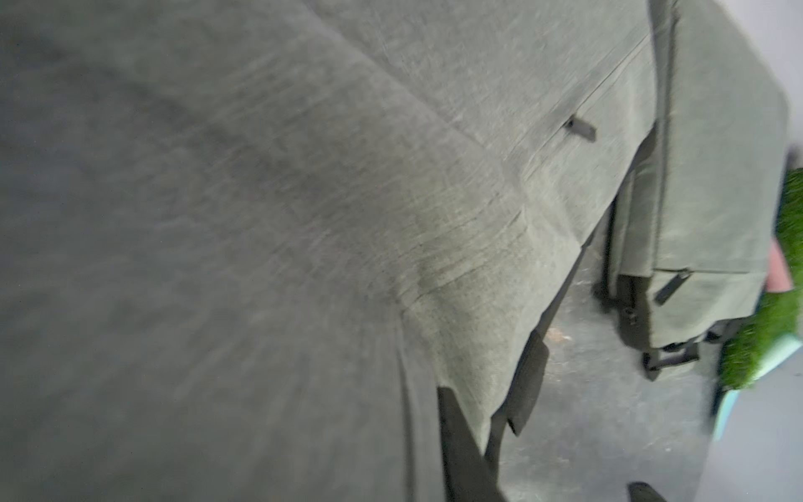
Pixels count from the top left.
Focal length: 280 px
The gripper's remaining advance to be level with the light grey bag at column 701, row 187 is 0.173 m.
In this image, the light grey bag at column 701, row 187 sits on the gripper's right.
